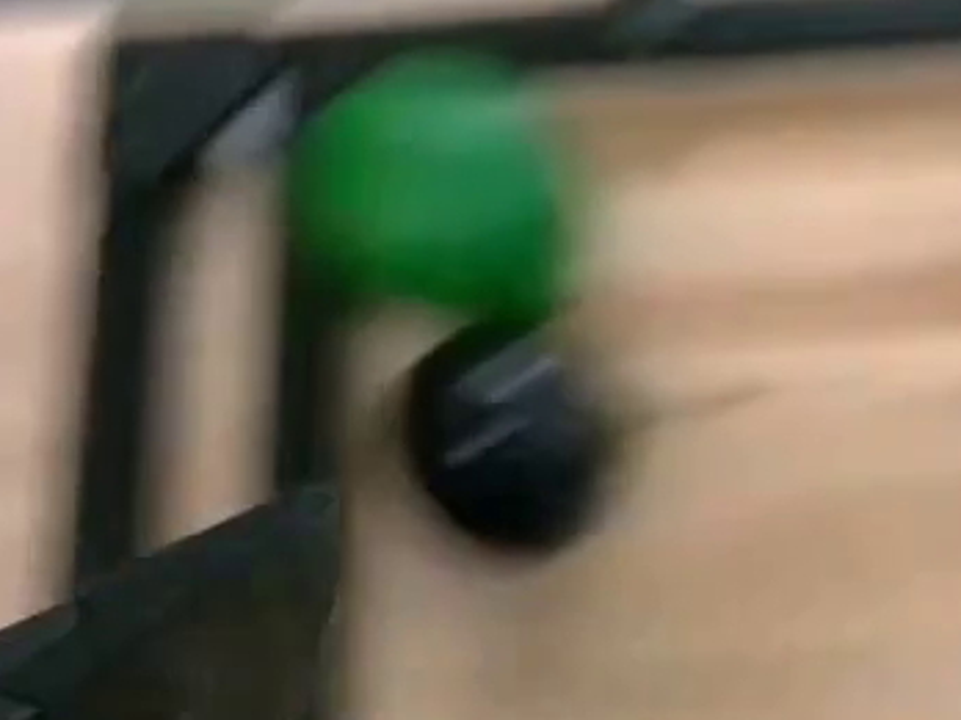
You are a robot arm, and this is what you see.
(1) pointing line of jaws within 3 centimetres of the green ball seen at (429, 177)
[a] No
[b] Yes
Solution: [a] No
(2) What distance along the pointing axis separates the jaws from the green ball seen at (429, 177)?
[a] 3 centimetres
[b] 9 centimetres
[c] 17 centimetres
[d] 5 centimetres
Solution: [c] 17 centimetres
